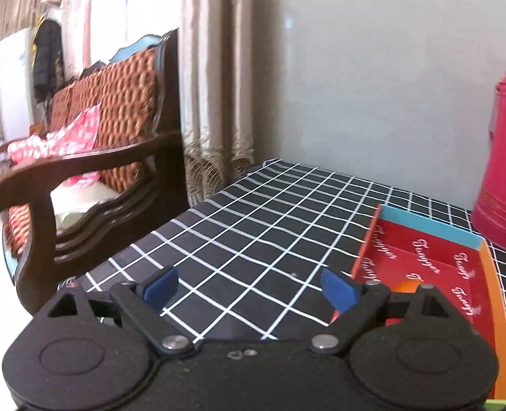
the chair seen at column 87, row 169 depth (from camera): 0.470 metres
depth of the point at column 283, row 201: 0.426 metres
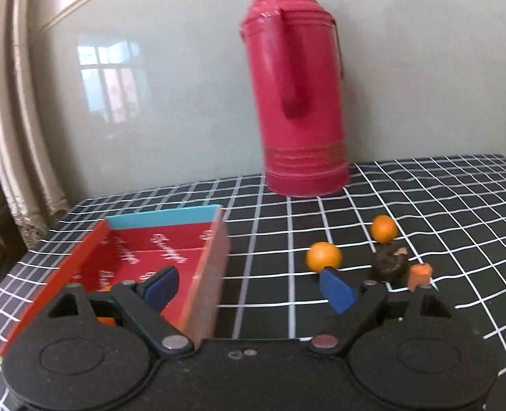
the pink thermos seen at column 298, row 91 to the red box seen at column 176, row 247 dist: 0.251 metres
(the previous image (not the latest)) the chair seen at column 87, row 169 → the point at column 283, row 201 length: 0.423 metres
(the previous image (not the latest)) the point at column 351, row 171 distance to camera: 0.554 metres
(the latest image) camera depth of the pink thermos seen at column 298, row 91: 0.303 metres
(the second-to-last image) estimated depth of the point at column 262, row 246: 0.316 metres
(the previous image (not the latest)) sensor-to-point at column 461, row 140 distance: 0.379 metres
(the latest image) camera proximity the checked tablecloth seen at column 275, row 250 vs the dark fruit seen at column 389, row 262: the dark fruit
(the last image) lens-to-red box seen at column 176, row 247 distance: 0.299 metres
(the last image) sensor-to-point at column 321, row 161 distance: 0.355 metres
